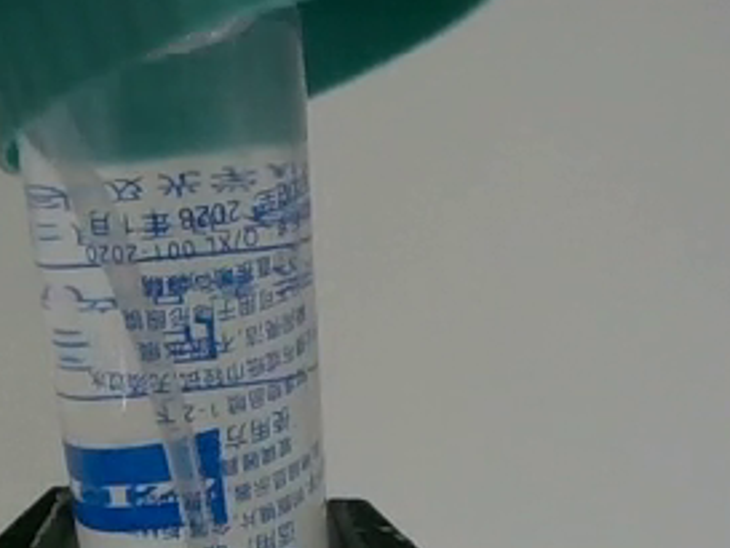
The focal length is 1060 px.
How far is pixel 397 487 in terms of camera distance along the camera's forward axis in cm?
42.3

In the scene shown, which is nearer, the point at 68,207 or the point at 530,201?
the point at 68,207

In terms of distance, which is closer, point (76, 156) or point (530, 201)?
point (76, 156)

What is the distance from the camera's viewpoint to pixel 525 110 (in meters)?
0.446

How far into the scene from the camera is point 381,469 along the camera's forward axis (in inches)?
16.60

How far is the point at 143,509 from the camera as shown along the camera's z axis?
11.1 cm

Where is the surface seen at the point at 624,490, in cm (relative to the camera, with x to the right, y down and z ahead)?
(10.5, 8.9, 44.8)

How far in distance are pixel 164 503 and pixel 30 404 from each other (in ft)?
0.972

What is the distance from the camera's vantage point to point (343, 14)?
149mm

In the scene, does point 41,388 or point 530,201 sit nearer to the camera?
point 41,388

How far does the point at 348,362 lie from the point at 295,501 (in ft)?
0.992

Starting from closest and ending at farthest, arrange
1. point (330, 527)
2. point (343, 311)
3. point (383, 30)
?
point (330, 527), point (383, 30), point (343, 311)

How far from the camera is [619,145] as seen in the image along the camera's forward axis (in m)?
0.455

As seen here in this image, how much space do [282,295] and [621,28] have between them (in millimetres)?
378

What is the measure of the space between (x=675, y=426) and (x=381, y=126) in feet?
0.569

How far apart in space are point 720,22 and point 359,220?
17.5 centimetres

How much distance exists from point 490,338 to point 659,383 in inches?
2.95

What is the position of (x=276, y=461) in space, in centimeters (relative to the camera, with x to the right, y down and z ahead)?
(-1.0, 2.1, 11.5)

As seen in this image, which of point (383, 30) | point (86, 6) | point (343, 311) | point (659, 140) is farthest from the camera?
point (659, 140)

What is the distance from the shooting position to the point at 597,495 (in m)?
0.445

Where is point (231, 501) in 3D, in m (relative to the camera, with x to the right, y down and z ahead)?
(-0.015, 0.025, 0.113)

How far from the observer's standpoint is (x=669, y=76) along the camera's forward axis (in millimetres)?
463

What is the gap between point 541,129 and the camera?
1.467 feet
